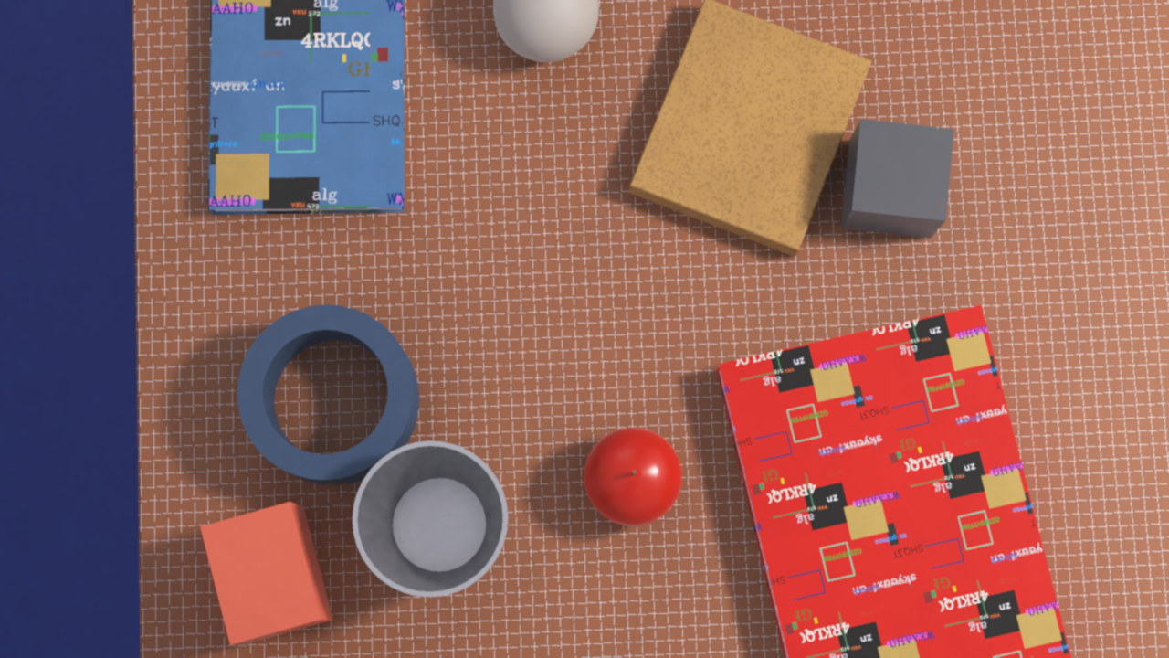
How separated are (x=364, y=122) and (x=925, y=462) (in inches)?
16.17

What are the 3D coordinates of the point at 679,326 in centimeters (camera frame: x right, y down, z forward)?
(6.0, -0.1, 131.8)

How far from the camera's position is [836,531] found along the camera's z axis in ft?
4.17

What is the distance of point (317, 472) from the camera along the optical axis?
125.7cm

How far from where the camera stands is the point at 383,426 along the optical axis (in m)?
1.26

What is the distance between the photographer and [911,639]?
126.2 centimetres

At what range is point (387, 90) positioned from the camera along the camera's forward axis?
132.3 centimetres

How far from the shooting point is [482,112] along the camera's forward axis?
1337mm

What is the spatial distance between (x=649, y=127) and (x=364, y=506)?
30.8 cm

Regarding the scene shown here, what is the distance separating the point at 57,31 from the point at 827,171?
1.08 m

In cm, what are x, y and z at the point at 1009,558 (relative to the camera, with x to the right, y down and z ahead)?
(25.9, 14.0, 126.9)

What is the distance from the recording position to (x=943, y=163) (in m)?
1.27

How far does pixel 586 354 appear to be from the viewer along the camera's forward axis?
51.78 inches

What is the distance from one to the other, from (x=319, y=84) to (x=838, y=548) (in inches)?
17.22
